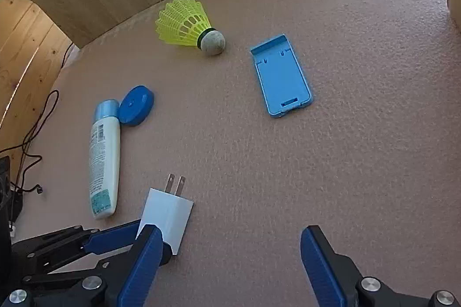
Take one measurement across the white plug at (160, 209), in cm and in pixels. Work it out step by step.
True size ≈ 3.7 cm
Edge pixels: (144, 205), (188, 218)
Apparent size = √((188 - 144)² + (218 - 205)²) = 46 px
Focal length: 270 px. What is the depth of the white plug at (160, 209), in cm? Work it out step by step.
Distance = focal length × true size / apparent size = 270 × 3.7 / 46 = 21.7 cm
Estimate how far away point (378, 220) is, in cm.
14.4
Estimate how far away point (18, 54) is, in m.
0.475
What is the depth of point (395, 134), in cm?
15.4
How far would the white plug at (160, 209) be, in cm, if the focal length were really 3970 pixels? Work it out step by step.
Distance = focal length × true size / apparent size = 3970 × 3.7 / 46 = 319.3 cm
